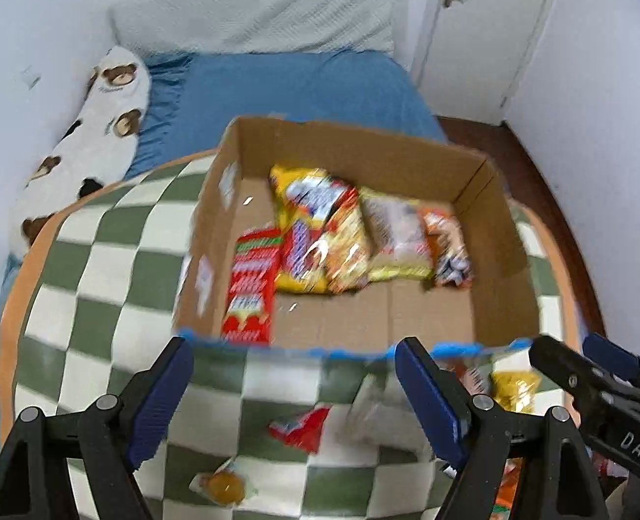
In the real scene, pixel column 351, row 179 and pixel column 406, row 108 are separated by 95.5cm, point to point.
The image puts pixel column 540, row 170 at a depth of 175.5cm.
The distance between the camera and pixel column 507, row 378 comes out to 32.3cm.
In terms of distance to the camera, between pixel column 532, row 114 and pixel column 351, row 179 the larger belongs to pixel column 532, row 114.
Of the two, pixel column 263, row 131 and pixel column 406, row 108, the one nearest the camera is pixel column 263, row 131.
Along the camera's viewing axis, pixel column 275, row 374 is 30.6cm out.
